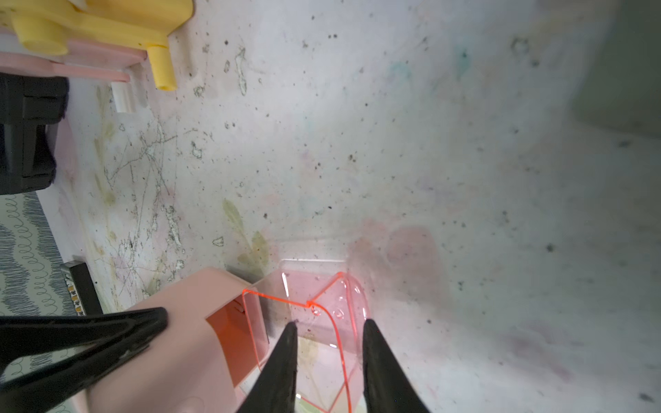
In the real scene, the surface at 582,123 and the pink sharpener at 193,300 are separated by 188 mm, point to point.
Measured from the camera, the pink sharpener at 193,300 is 139 mm away.
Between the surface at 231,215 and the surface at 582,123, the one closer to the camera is the surface at 582,123.
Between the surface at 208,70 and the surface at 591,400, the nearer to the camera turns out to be the surface at 591,400.
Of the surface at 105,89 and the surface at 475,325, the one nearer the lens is the surface at 475,325.
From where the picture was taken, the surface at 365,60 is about 96 mm away.
